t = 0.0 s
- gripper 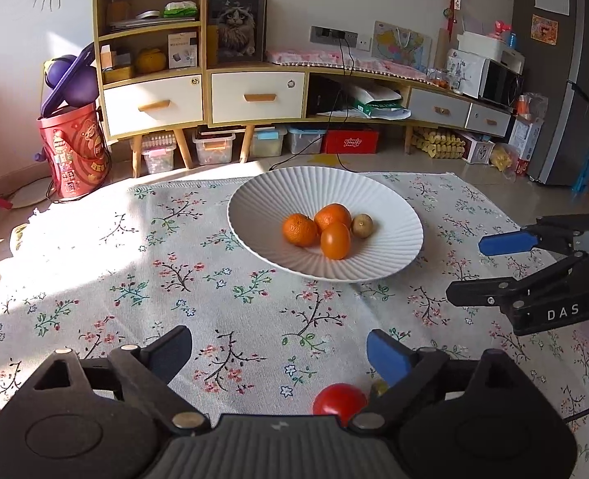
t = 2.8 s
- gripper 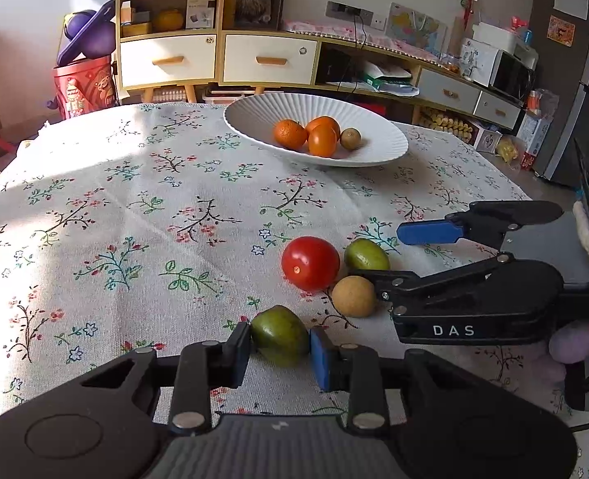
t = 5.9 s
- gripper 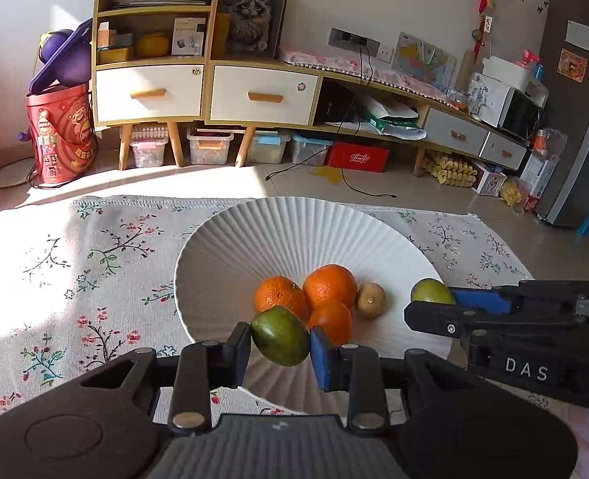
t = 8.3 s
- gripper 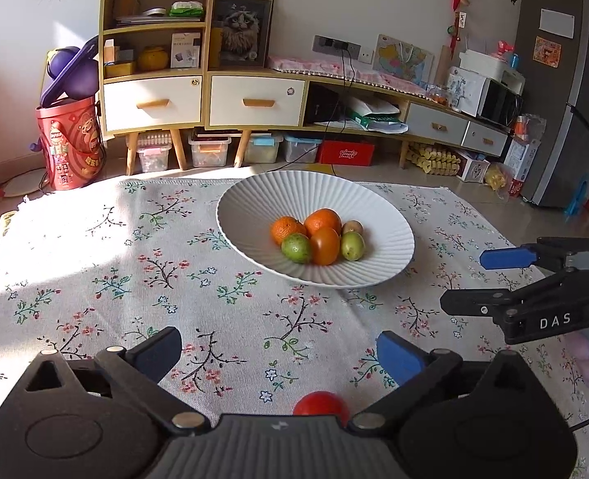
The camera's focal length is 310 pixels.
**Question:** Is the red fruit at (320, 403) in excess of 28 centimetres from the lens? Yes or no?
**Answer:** No.

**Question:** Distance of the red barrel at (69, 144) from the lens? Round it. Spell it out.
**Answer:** Eighty-six centimetres.

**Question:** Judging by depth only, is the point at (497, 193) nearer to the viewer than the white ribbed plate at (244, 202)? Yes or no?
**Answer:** No.

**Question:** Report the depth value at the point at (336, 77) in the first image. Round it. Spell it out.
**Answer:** One hundred twenty-three centimetres.

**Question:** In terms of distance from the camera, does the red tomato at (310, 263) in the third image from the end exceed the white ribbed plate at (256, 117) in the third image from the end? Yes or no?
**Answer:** No.

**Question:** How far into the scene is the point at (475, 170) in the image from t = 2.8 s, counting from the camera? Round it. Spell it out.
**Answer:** Forty-four centimetres.

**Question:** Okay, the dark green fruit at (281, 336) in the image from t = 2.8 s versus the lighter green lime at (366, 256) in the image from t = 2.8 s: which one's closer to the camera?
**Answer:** The dark green fruit.

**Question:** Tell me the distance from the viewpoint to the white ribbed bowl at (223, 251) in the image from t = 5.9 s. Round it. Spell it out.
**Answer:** Twenty-three centimetres.

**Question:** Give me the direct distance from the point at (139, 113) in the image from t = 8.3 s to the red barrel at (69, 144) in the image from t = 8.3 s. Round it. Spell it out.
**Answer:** Twenty-nine centimetres.

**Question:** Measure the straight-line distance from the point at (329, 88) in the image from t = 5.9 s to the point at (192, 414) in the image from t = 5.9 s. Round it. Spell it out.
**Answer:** One hundred eighteen centimetres.

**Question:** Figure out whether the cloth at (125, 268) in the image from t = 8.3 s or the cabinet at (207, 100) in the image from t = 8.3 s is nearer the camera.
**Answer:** The cloth.

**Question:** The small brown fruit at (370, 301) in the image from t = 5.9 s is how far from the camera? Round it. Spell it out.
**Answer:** Twenty-two centimetres.

